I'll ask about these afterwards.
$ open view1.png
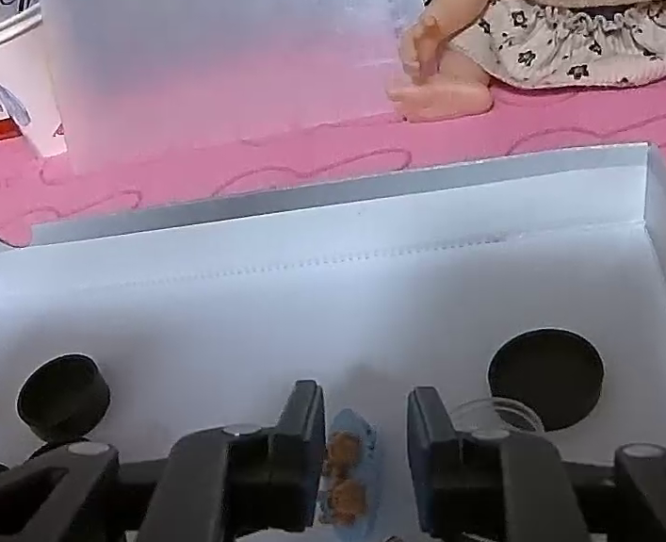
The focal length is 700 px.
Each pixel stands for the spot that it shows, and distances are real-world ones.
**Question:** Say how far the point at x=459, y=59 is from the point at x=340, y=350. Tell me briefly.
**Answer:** Somewhere around 0.189 m.

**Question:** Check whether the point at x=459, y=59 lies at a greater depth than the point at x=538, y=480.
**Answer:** yes

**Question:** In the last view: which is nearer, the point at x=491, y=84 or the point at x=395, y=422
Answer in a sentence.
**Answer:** The point at x=395, y=422 is in front.

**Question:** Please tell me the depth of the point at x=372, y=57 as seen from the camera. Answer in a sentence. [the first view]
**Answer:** The point at x=372, y=57 sits about 0.373 m away.

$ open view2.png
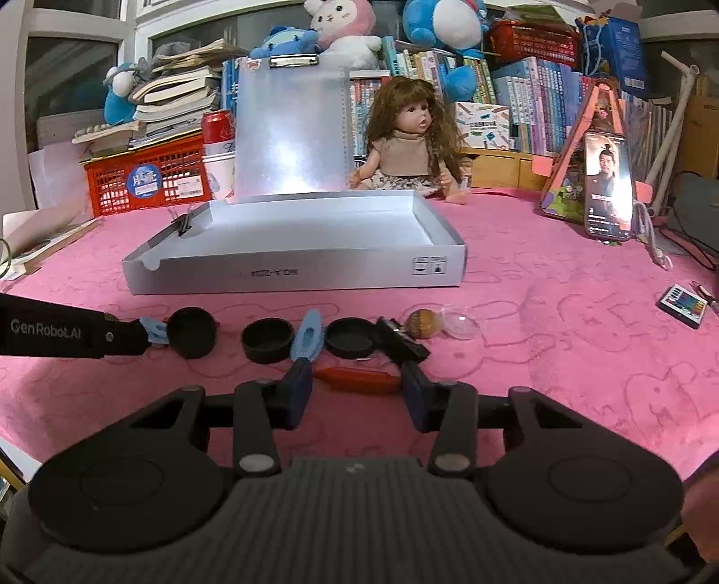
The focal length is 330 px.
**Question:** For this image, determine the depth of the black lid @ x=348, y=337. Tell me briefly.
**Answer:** Approximately 0.207 m.

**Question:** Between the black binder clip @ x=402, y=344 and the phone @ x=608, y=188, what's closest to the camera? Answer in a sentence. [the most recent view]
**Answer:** The black binder clip is closer to the camera.

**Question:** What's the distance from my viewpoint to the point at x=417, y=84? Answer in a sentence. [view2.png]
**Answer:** It's 0.501 m away.

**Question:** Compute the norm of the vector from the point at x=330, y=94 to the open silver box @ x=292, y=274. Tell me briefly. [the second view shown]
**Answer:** Around 0.490 m, point to point.

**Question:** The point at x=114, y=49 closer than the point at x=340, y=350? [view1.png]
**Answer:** no

